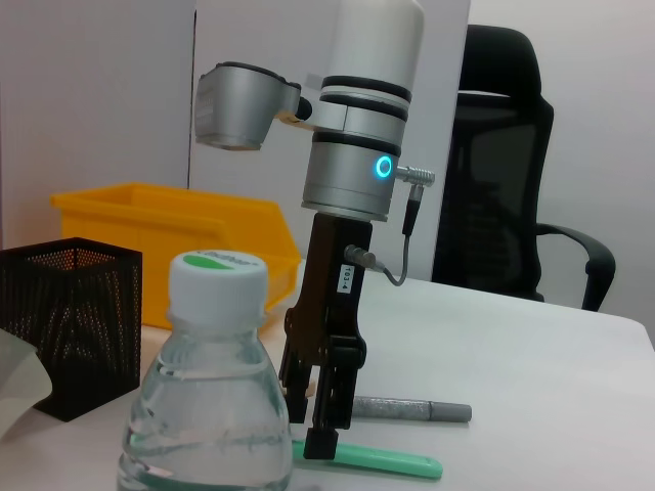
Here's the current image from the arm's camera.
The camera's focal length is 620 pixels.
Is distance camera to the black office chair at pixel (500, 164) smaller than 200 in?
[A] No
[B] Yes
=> [B]
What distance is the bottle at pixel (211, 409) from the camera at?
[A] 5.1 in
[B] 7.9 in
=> [B]
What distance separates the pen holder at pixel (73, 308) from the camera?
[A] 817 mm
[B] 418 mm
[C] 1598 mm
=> [B]
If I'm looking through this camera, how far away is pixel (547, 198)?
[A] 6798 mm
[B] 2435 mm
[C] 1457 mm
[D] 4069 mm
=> [B]
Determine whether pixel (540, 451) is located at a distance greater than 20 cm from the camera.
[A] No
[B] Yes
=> [B]
